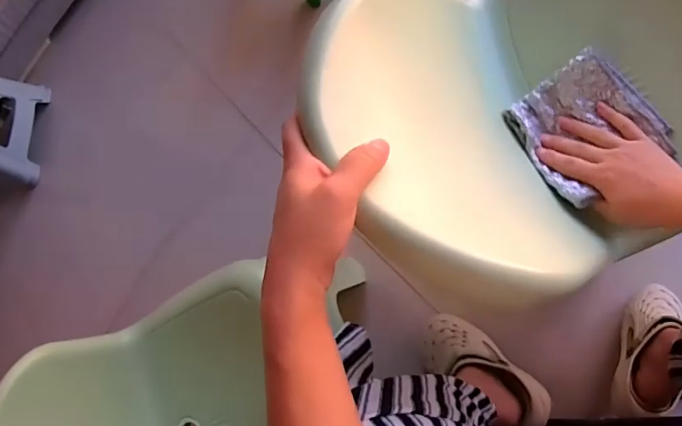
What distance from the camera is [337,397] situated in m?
0.311

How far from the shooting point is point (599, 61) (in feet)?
1.495

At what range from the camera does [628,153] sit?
0.425 m

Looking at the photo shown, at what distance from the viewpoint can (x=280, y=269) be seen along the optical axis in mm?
316

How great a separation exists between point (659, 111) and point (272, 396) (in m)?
0.431

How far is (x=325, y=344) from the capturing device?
320 millimetres

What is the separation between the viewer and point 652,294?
0.671 m

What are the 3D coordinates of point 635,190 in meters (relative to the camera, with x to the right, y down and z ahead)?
(0.241, -0.022, 0.385)

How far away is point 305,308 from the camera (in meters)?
0.311

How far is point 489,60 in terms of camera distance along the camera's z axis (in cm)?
50.7

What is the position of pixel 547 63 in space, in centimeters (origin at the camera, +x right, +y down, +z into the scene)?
(20.9, -16.3, 50.6)

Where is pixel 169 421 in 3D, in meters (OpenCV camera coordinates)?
(-0.242, 0.259, 0.629)

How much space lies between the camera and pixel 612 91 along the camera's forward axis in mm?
458
